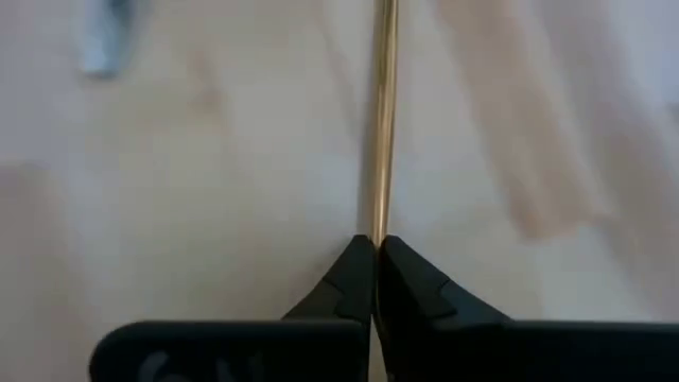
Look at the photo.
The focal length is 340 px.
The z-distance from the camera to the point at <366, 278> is 76 millimetres.
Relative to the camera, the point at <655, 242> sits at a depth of 135 millimetres.
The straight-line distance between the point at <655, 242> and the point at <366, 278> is 132 millimetres.
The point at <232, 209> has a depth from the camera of 100 millimetres.
